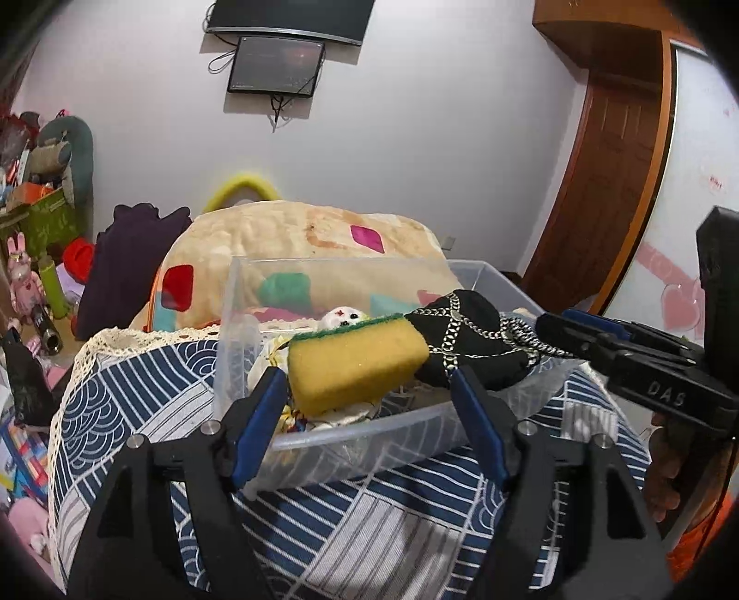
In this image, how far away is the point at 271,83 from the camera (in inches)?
35.70

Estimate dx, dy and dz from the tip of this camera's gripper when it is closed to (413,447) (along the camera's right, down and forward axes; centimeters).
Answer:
(2.4, 4.8, 1.0)

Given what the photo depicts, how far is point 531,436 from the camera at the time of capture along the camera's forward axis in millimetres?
66

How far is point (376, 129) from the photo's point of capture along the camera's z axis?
1.251 metres

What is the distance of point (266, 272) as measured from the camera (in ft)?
0.719

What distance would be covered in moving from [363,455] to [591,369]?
1.069 ft

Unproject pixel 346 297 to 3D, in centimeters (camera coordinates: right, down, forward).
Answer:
(-2.2, -0.1, 25.8)

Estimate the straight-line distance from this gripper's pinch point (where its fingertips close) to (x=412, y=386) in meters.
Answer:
0.034

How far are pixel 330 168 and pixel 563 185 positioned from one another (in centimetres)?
175.8

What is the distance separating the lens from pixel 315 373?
0.118 m

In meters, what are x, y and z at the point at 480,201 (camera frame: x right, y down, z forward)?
(0.730, -0.648, 1.704)

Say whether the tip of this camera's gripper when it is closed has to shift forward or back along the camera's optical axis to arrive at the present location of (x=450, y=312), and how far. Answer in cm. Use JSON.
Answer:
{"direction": "forward", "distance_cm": 5.7}

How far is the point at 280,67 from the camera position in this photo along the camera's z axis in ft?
2.864

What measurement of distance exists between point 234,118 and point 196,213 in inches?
20.00

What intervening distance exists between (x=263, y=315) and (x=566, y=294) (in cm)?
214.0

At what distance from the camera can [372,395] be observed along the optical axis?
13.5 cm

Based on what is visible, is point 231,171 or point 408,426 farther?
point 231,171

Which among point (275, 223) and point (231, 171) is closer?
point (275, 223)

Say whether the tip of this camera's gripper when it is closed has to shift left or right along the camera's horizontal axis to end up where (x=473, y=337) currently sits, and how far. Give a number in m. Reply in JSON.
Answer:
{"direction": "right", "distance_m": 0.066}

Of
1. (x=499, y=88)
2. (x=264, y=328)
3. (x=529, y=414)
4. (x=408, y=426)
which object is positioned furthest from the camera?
(x=499, y=88)

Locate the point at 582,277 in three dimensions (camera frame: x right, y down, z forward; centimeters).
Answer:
(148.9, -14.9, 158.8)

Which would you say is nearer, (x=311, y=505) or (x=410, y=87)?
(x=311, y=505)

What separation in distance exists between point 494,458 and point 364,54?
1522mm

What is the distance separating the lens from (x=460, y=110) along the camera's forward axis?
4.231ft

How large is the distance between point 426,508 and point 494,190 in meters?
1.947

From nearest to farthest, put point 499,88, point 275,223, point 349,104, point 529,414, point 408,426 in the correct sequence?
1. point 408,426
2. point 529,414
3. point 275,223
4. point 349,104
5. point 499,88

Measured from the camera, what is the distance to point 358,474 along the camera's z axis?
14.8 centimetres
